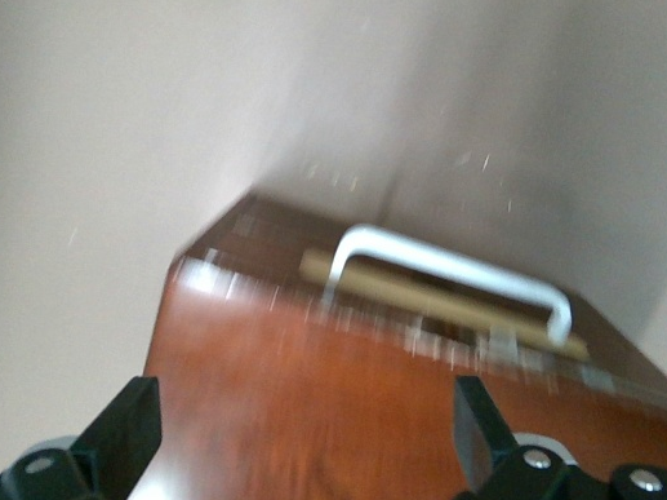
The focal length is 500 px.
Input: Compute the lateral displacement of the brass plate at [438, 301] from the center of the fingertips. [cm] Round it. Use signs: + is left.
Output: -8
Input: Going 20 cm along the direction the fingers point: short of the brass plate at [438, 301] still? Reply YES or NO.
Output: NO
